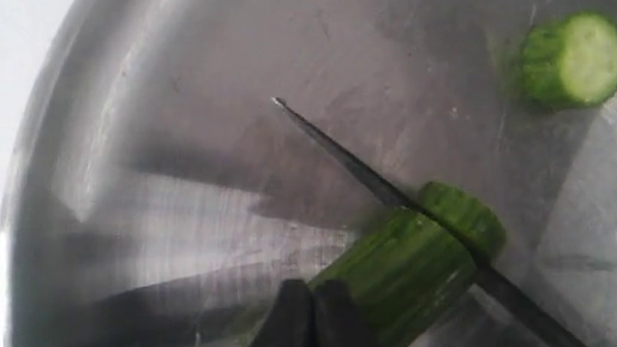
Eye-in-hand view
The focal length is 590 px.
Starting at the middle of the photo, does the path to the plate at (162, 51) head away from or towards the right border? away from
If you read the photo like a line of Hebrew text, does the plate at (162, 51) come before or after the middle? after
